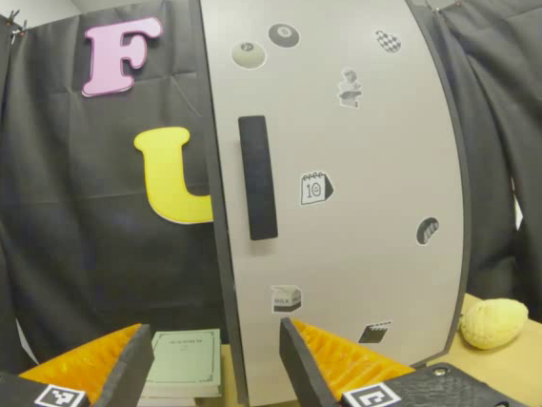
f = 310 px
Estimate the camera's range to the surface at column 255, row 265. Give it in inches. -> 15.4 inches.
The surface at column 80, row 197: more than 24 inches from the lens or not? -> Yes.
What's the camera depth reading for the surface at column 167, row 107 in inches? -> 35.2 inches.
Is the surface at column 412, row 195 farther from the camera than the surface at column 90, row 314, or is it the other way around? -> The surface at column 90, row 314.
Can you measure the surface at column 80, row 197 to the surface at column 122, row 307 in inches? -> 17.0 inches.
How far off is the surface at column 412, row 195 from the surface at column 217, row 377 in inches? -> 20.8 inches.
